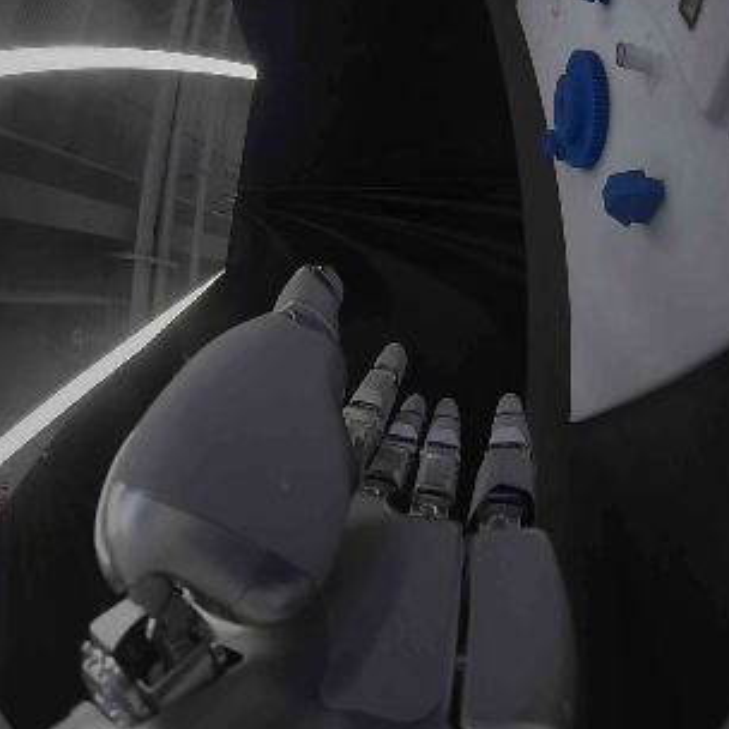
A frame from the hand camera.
Query: whether the point at x=13, y=125 is farther from the viewer than the point at x=161, y=99
Result: no
Query: What's the camera depth reading for the point at x=274, y=145, in m? Number only.
Result: 1.27
Query: The point at x=267, y=130 is how far from the camera, in m? Number only.
Result: 1.25
